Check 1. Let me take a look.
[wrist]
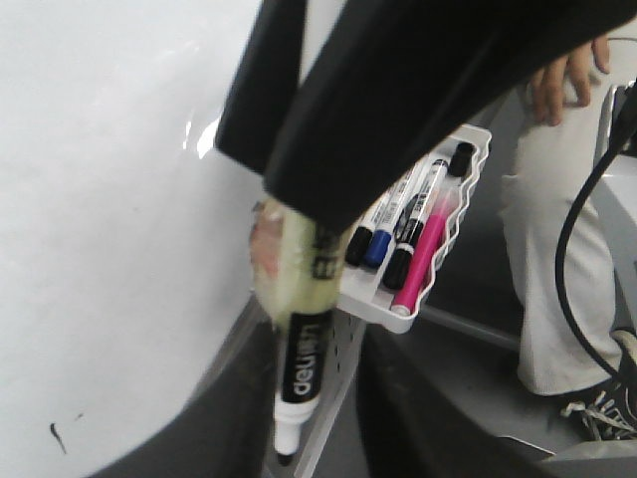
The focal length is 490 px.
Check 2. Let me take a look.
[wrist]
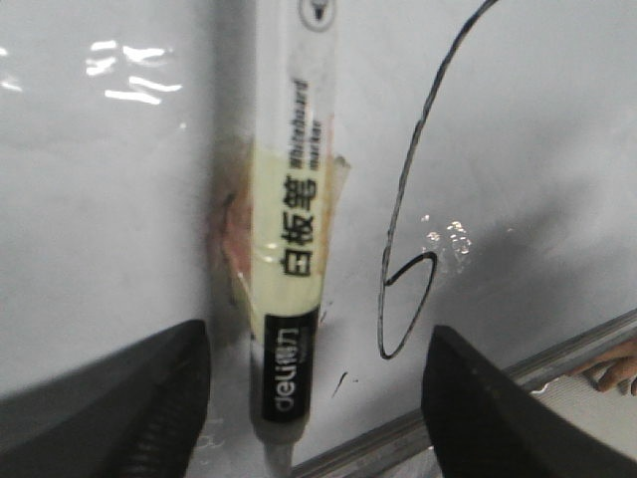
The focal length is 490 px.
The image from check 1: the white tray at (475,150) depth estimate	51 cm
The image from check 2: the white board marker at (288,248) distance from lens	11 cm
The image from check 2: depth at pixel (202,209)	12 cm
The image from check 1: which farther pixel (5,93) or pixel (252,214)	pixel (252,214)
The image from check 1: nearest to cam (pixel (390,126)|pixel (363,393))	pixel (390,126)
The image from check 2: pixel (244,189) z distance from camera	13 cm
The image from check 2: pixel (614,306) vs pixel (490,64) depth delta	15 cm
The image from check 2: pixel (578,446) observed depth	7 cm
